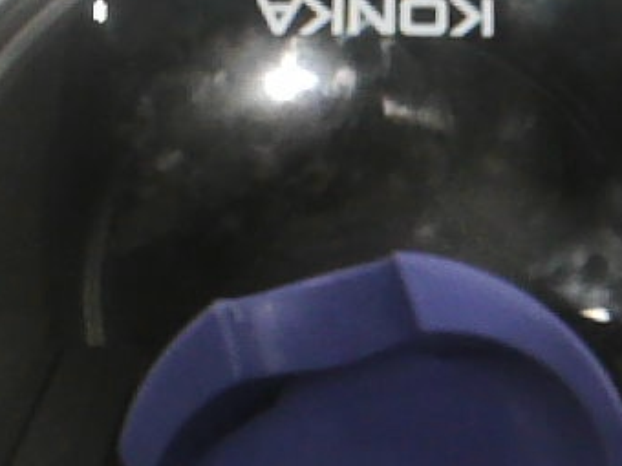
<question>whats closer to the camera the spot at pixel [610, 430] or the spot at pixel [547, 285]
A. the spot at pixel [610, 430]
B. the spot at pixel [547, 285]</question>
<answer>A</answer>
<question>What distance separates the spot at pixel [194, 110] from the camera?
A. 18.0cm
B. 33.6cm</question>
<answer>A</answer>
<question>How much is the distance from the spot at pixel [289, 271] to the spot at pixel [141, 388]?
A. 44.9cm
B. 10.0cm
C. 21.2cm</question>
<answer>B</answer>
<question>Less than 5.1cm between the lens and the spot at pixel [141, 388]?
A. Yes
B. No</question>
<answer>B</answer>
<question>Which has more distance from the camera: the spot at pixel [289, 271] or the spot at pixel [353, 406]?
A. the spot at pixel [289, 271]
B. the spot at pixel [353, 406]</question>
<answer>A</answer>
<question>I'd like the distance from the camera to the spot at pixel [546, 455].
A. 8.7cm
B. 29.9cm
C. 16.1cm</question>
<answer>A</answer>
